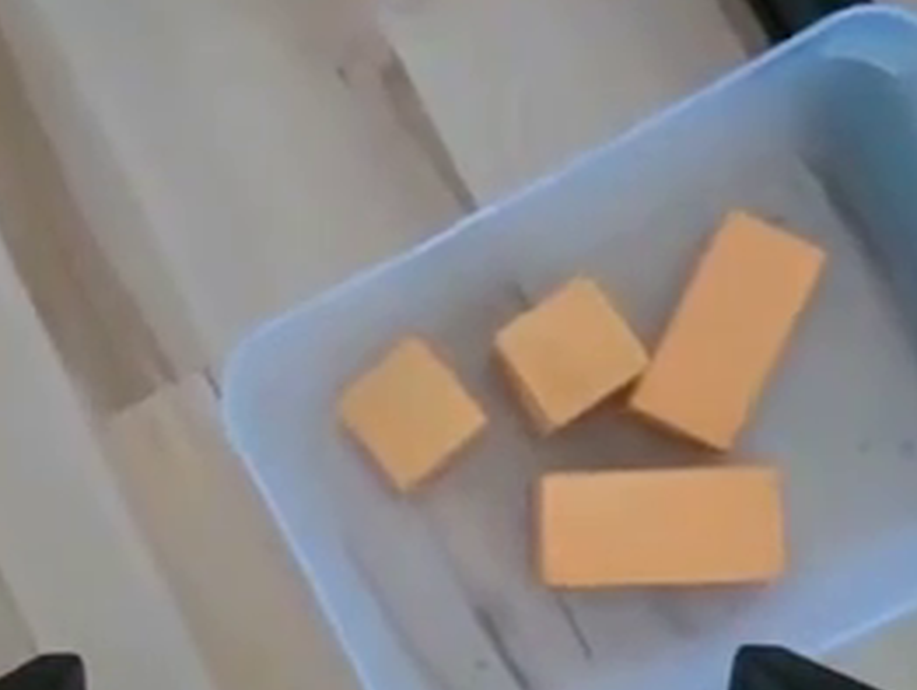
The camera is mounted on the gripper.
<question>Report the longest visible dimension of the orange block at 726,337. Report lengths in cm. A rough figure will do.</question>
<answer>6</answer>
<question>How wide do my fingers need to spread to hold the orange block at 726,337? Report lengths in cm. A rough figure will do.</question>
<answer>3</answer>
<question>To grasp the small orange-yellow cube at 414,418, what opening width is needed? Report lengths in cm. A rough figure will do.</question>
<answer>3</answer>
